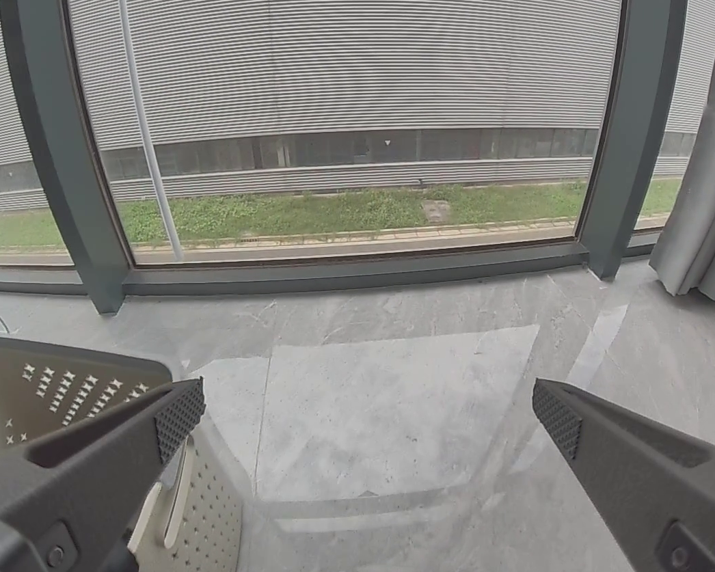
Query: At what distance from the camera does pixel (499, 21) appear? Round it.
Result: The camera is 25 in from pixel (499, 21).
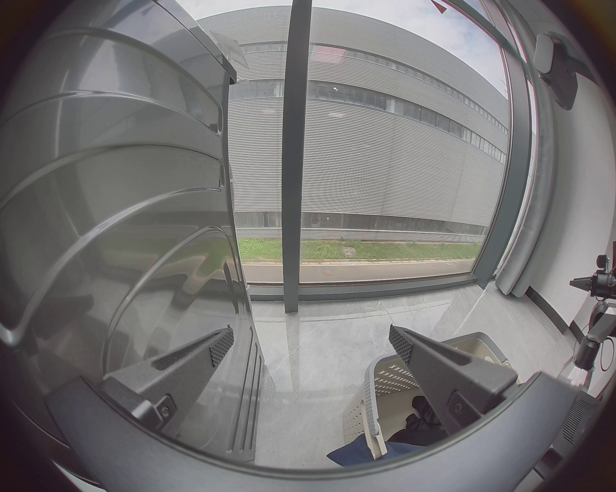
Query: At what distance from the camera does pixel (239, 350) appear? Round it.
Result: The camera is 12 in from pixel (239, 350).
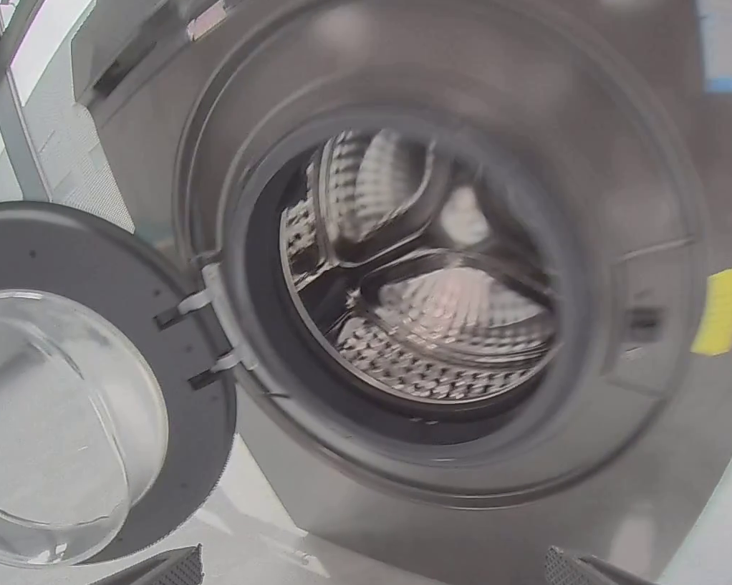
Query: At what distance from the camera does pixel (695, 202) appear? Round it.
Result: The camera is 6 in from pixel (695, 202).
